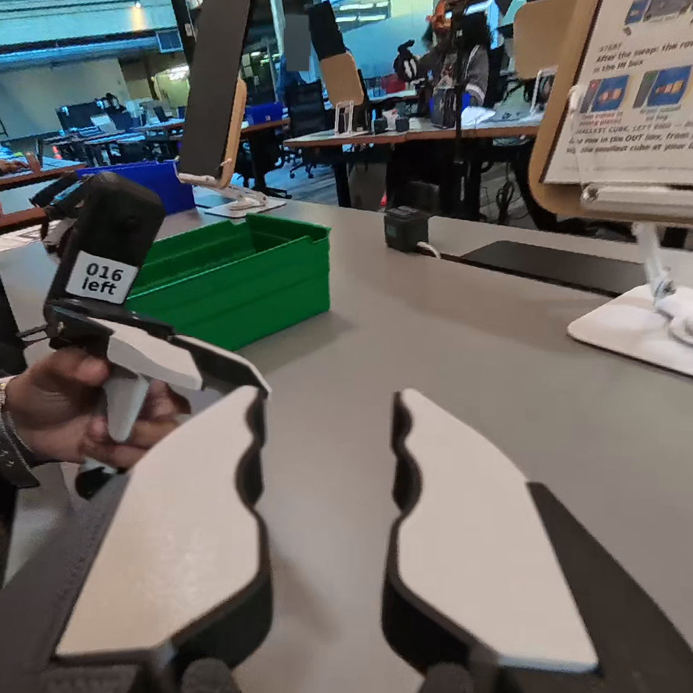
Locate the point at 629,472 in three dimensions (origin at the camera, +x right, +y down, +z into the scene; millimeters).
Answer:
(193, 89, 318)

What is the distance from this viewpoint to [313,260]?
0.59 m

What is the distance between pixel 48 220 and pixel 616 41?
1370 mm

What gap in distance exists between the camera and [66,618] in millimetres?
60

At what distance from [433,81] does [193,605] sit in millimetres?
2840

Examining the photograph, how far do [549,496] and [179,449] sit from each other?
76 mm

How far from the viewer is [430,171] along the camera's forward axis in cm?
259.2

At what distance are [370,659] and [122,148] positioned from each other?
6.00m

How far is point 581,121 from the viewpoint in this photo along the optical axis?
1.419ft

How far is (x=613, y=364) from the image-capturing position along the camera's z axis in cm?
44.1

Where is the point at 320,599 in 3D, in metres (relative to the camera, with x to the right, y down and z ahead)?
(-0.015, 0.150, 0.256)

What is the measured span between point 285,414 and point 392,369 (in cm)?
12.0

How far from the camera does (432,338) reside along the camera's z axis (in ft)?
1.75

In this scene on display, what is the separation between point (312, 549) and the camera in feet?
0.95

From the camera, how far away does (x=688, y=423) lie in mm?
357

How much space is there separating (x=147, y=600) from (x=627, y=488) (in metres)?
0.33

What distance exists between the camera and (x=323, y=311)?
63.9 centimetres

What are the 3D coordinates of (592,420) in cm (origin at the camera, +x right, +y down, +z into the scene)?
(19.3, 6.2, 37.3)
